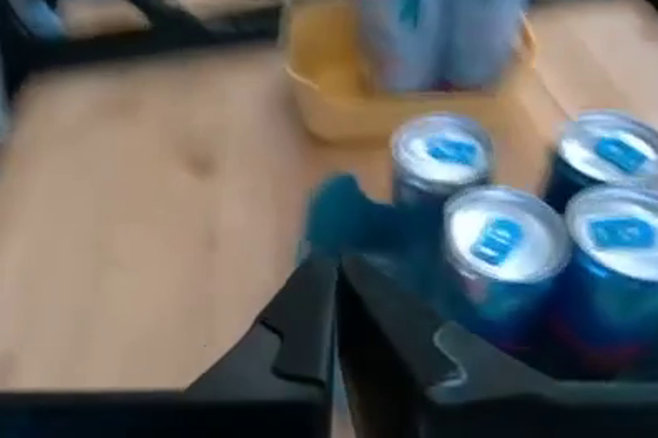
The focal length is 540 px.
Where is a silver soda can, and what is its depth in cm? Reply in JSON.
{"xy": [505, 229], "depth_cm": 23.8}
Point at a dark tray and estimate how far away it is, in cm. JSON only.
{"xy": [354, 226], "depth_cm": 36.7}
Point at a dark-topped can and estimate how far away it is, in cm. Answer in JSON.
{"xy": [612, 151], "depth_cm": 26.3}
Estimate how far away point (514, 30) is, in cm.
41.3
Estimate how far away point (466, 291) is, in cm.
23.6
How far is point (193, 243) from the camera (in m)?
0.444
